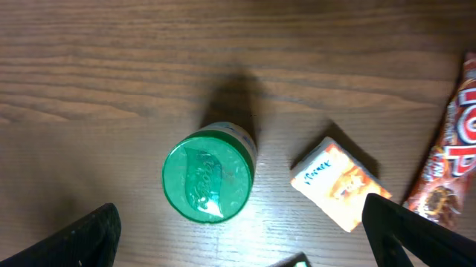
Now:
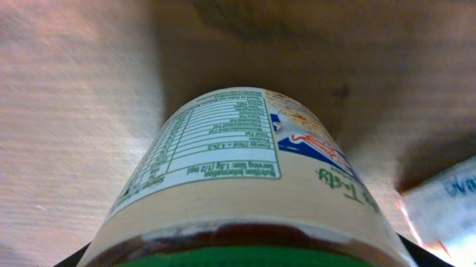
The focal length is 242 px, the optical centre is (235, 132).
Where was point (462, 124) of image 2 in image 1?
[303, 140]
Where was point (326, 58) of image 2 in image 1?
[252, 119]
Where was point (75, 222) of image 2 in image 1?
[149, 200]
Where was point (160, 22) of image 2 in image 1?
[200, 110]
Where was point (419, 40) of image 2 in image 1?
[278, 113]
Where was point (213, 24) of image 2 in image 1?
[216, 110]
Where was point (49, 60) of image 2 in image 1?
[161, 123]
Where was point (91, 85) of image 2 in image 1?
[173, 131]
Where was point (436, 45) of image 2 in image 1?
[284, 114]
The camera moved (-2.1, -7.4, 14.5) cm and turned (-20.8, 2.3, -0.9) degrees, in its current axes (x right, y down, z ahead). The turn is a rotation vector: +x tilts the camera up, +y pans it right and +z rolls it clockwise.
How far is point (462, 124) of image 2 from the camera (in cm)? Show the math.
Same point in image 1: (303, 140)
Lens distortion: small
Corrected for the turn = (303, 140) rotated by (20.8, -2.3, 0.9) degrees = (297, 51)
Parallax in x = 297 − 462 = -165 px
Pixels from centre = 297 − 235 = 62 px
Depth = (focal length × move right − pixels from centre × move ahead) / parallax = (242 × (-2.1) − 62 × 14.5) / (-165) = (-508.2 − 899) / (-165) = -1407.2 / (-165) = 8.5 cm
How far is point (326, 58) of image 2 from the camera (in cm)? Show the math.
Same point in image 1: (252, 119)
Lens distortion: small
Corrected for the turn = (252, 119) rotated by (20.8, -2.3, 0.9) degrees = (244, 25)
Parallax in x = 244 − 326 = -82 px
Pixels from centre = 244 − 235 = 9 px
Depth = (focal length × move right − pixels from centre × move ahead) / parallax = (242 × (-2.1) − 9 × 14.5) / (-82) = (-508.2 − 130.5) / (-82) = -638.7 / (-82) = 7.8 cm
